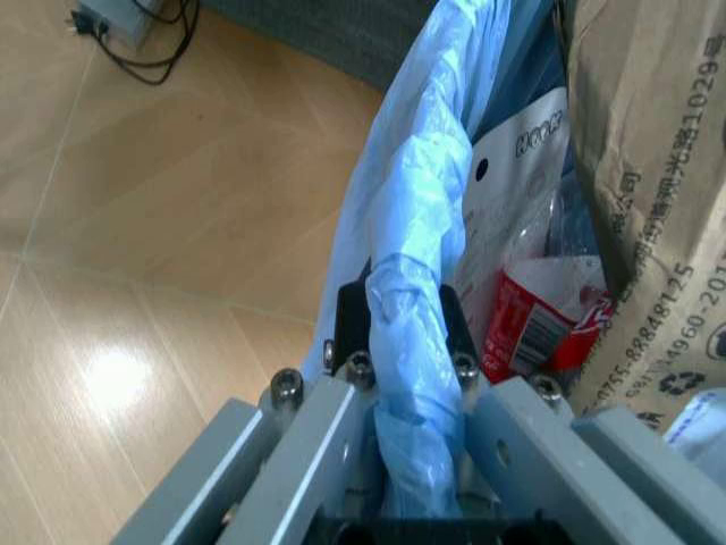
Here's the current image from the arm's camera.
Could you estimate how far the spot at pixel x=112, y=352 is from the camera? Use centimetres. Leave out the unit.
77.6
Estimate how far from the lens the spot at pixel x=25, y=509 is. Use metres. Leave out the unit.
0.676
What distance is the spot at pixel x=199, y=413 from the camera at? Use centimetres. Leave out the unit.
80.3
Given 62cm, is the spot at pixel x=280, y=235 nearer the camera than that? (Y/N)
N
